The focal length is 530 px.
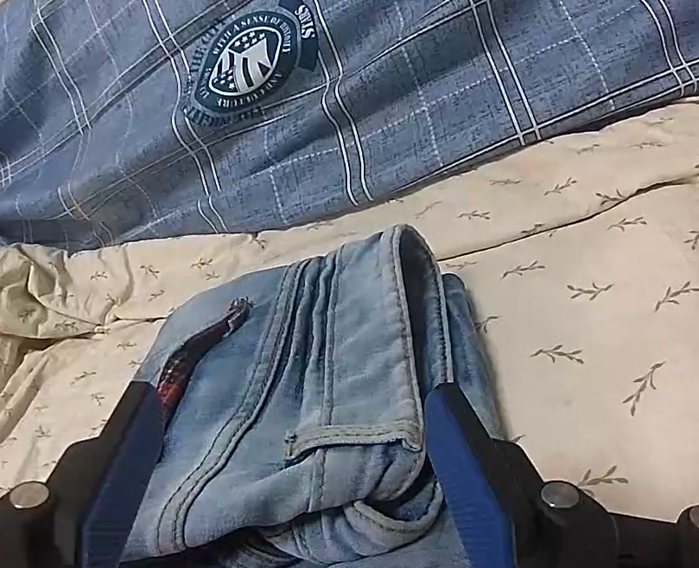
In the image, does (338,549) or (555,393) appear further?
(555,393)

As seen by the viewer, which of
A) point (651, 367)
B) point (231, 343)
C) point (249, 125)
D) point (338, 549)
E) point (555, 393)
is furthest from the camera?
point (249, 125)

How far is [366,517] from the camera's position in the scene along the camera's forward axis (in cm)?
17.8

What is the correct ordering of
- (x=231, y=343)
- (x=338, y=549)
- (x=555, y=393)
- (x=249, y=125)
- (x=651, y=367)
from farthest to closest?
(x=249, y=125)
(x=231, y=343)
(x=555, y=393)
(x=651, y=367)
(x=338, y=549)

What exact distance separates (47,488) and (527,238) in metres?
0.329

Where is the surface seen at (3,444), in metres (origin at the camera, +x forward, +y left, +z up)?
(0.401, 0.316, -0.158)

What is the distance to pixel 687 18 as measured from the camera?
0.351 meters

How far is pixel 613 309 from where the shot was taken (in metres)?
0.254

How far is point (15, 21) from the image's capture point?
0.553 m

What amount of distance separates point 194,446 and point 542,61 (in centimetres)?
39.7

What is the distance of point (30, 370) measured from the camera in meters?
0.487

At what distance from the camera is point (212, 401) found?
24.0cm

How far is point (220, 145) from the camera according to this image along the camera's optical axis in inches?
19.89

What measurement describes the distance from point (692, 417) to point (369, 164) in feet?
1.149

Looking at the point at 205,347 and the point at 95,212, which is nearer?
the point at 205,347

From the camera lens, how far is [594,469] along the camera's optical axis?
0.194 meters

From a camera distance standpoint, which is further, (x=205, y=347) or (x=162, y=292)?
(x=162, y=292)

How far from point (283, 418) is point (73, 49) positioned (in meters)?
0.553

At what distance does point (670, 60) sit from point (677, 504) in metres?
0.370

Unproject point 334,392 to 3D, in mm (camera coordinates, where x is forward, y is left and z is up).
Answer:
(238, 6, -49)

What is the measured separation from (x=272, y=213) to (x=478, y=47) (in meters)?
0.249

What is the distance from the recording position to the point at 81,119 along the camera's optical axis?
56.9 centimetres

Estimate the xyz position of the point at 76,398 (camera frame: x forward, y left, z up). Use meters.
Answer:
(0.416, 0.238, -0.106)
